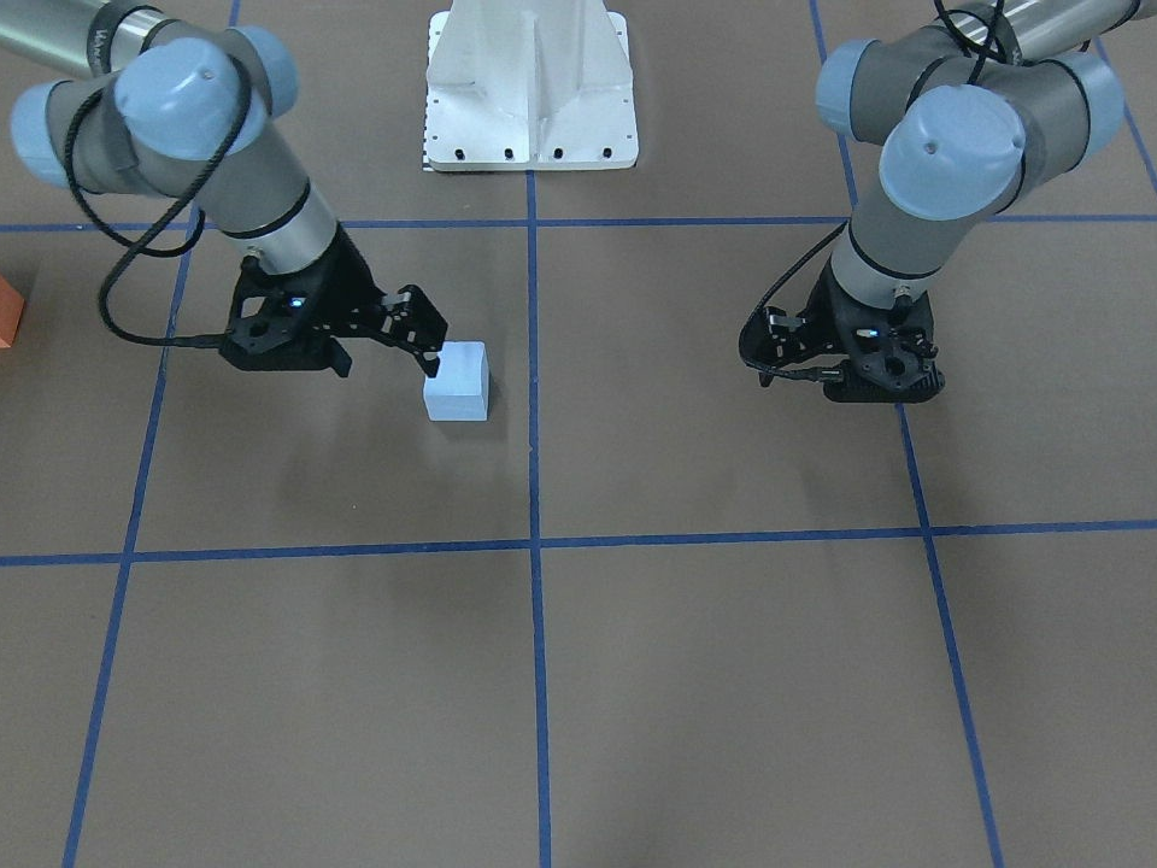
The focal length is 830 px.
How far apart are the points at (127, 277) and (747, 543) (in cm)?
74.0
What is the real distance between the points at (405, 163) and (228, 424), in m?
0.388
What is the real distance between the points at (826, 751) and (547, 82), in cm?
79.1
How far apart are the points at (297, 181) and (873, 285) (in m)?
0.414
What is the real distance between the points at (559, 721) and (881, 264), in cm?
48.3
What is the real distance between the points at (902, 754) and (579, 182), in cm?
72.4
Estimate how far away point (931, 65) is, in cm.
61.6
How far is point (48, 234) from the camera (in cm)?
96.1
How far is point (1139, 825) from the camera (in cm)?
75.2
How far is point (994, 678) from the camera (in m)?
0.802
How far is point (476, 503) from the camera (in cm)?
85.1
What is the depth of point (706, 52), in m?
1.128
